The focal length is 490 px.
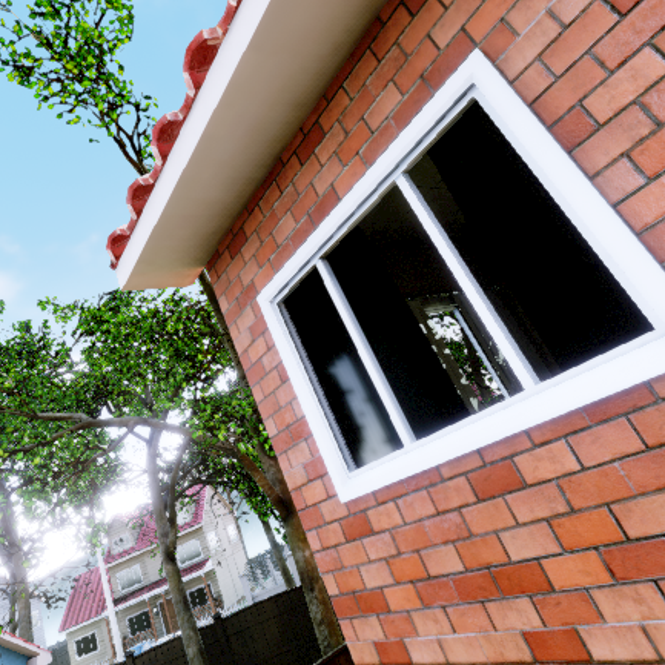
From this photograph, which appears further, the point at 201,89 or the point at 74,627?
the point at 74,627

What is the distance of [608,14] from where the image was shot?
1712 mm

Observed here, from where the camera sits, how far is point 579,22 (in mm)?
1775

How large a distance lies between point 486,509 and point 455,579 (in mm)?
430

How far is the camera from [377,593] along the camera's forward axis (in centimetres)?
293

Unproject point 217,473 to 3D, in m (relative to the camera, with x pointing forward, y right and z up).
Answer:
(18.84, -4.48, -5.23)

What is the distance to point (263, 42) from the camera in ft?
7.19

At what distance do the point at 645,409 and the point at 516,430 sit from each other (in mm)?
464

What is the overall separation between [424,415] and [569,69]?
1705 mm

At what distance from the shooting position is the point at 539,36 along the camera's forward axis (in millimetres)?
1872

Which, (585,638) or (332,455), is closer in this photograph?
(585,638)

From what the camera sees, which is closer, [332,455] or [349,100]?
[349,100]

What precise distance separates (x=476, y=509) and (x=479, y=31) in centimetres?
207

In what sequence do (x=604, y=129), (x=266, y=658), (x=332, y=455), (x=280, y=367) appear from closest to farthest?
(x=604, y=129) → (x=332, y=455) → (x=280, y=367) → (x=266, y=658)

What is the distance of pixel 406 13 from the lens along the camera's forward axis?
225 cm

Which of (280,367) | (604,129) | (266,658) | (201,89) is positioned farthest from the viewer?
(266,658)

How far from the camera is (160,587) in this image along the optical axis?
3555 cm

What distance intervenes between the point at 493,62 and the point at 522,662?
2.51 meters

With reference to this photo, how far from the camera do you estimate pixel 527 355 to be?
5.79m

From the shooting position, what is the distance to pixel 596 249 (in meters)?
1.88

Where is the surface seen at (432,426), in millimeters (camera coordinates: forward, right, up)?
(2697, 491, -465)

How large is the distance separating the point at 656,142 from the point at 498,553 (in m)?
1.74

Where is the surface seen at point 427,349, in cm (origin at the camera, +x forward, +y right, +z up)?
(266, 47, -7)
